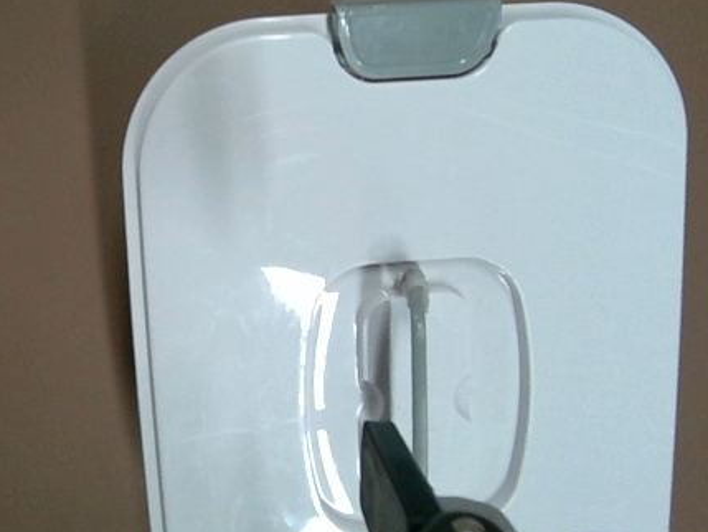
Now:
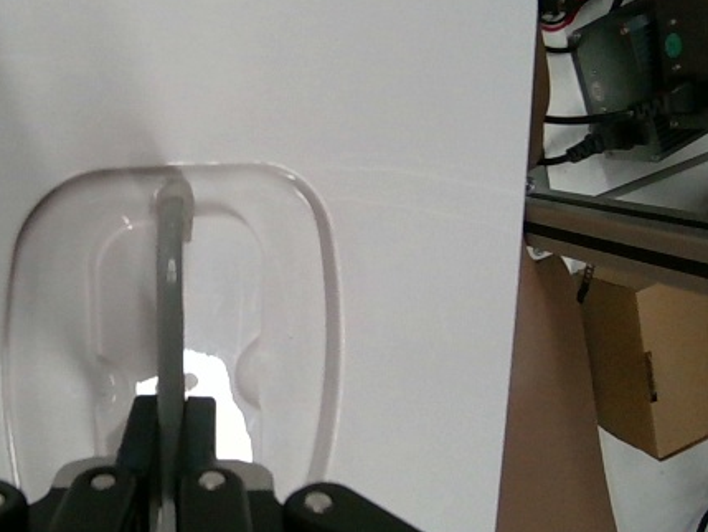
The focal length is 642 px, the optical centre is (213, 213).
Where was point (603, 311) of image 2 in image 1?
out of view
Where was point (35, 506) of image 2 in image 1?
on the gripper
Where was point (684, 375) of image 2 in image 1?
out of view
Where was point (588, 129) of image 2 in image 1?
out of view
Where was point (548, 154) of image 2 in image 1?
out of view
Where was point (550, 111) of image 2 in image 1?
out of view
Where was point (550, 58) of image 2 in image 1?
out of view
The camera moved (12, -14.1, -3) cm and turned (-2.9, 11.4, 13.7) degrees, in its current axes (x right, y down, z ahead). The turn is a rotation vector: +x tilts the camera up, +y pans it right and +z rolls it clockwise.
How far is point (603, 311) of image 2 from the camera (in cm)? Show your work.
In image 1: out of view, so can't triangulate
Depth by eye ≈ 56.3 cm
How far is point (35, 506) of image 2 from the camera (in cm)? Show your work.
In image 1: it moves with the camera, so can't triangulate
Depth by eye ≈ 11.8 cm
